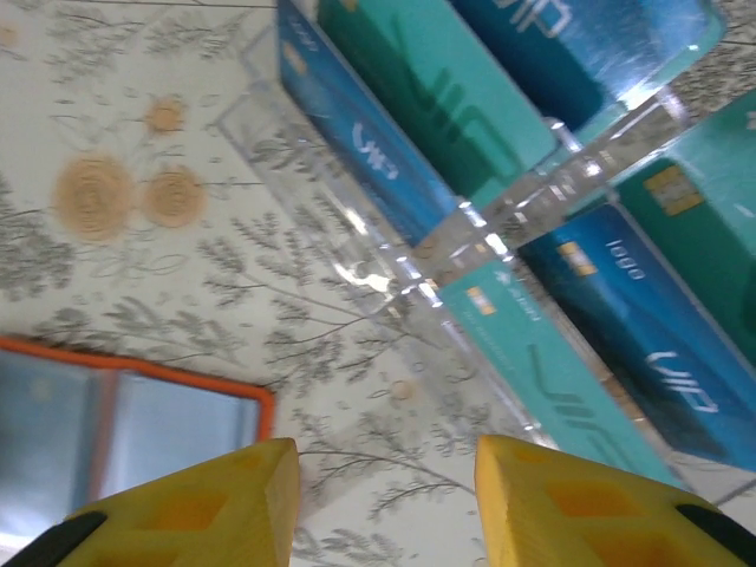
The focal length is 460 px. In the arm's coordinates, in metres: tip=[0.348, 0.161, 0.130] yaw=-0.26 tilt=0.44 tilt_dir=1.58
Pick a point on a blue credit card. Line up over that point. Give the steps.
Blue credit card: pixel (665, 349)
Going straight down, the gripper lands at: (415, 358)
Gap right in the picture ~ 0.071 m
Gap up in the picture ~ 0.016 m
Picture right, in the arm's axes = (cos(yaw), sin(yaw)) = (cos(-0.26), sin(-0.26)) = (0.966, -0.257)
Picture up, in the arm's axes = (-sin(yaw), cos(yaw)) = (0.257, 0.966)
Move = gap right * picture right + gap up * picture up = 0.071 * (0.966, -0.257) + 0.016 * (0.257, 0.966) = (0.073, -0.003) m
New position = tip + move = (0.348, 0.161) + (0.073, -0.003) = (0.421, 0.158) m
Distance to move = sqrt(0.073**2 + (-0.003)**2) = 0.073 m
Lined up before the move (within 0.02 m)? 0.073 >= 0.02, so no
